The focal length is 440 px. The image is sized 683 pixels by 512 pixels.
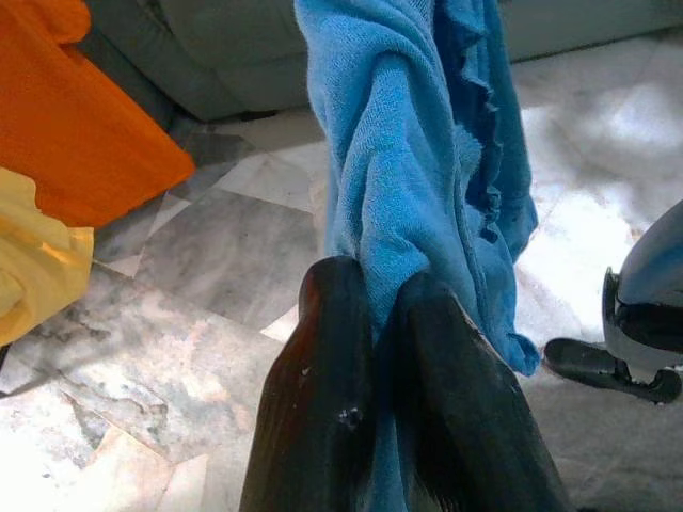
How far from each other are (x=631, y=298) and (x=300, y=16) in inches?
16.01

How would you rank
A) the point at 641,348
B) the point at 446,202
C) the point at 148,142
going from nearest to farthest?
the point at 446,202, the point at 641,348, the point at 148,142

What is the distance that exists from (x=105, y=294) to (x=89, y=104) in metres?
0.460

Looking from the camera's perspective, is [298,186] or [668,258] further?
[298,186]

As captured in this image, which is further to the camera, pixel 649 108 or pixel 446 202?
pixel 649 108

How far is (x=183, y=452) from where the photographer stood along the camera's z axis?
0.833 m

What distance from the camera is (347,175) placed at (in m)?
0.098

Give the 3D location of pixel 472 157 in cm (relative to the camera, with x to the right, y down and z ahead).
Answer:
(5.2, -3.9, 17.2)

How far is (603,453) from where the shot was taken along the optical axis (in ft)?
2.112

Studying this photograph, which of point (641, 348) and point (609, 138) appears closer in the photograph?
point (641, 348)

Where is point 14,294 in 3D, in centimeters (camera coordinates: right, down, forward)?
(-54.7, 6.6, 70.9)

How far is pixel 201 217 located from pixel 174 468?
567 mm

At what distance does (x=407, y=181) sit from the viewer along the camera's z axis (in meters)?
0.091

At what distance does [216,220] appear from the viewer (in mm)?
1054

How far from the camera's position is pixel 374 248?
0.084 meters

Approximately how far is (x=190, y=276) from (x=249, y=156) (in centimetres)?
34.8

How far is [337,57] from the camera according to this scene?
0.327 ft

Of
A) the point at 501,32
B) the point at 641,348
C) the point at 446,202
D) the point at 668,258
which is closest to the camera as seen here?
the point at 446,202

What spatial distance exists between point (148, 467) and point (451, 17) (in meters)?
0.956

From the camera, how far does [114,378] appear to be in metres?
0.950

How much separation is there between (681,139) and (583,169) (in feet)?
0.629

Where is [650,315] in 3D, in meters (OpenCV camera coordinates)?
(0.279, 0.055, 0.387)

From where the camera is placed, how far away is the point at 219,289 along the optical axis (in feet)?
3.163
